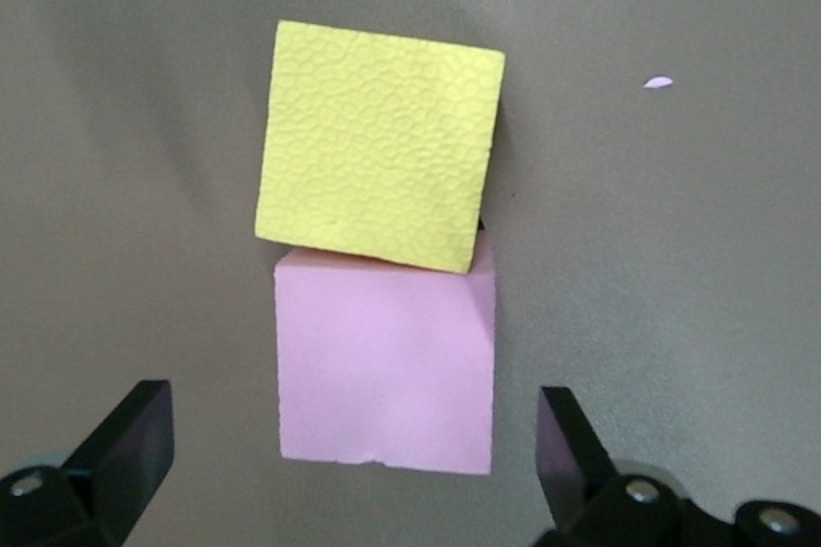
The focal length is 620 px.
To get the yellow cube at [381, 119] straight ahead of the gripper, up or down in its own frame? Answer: up
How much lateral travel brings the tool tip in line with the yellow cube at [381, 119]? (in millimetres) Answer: right by 7
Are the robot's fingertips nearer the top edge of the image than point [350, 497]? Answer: yes
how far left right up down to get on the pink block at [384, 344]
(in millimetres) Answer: right by 7, up by 15
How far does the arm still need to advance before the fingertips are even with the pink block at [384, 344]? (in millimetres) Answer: 13
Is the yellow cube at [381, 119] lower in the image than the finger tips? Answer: no
